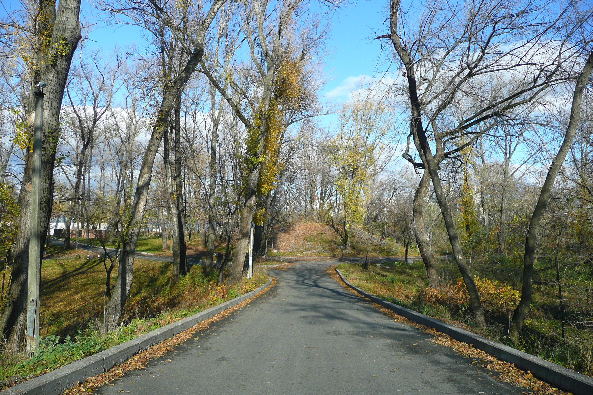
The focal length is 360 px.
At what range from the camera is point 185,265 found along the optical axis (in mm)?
21562

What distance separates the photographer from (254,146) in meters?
16.0

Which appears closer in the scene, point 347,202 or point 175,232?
point 175,232

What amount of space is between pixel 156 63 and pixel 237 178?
677 cm

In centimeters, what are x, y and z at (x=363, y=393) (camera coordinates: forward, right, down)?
(430, 80, 234)

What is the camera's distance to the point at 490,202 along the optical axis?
23.8 m

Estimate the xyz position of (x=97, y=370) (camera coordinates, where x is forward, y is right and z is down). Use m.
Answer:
(4.70, -2.60, 2.26)

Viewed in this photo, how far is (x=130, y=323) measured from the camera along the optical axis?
780 cm

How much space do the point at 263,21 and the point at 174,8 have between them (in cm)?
478

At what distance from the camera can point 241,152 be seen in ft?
57.0

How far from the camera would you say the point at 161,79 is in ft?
36.9

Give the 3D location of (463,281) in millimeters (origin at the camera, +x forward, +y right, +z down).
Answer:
(11352, 5255, 2652)

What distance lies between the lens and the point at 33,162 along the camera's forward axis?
6.05 m

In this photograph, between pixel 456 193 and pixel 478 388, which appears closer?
pixel 478 388

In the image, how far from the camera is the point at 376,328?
8.73 m

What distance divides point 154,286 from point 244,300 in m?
11.6

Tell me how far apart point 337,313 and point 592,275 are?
627 centimetres

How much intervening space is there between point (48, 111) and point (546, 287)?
1288 centimetres

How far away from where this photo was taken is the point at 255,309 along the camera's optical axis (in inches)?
453

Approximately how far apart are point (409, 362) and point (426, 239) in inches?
346

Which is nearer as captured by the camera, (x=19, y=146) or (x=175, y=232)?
(x=19, y=146)

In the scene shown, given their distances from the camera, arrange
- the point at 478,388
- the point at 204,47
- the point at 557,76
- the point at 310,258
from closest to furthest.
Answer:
1. the point at 478,388
2. the point at 557,76
3. the point at 204,47
4. the point at 310,258

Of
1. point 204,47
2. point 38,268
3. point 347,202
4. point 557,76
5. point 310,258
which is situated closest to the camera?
point 38,268
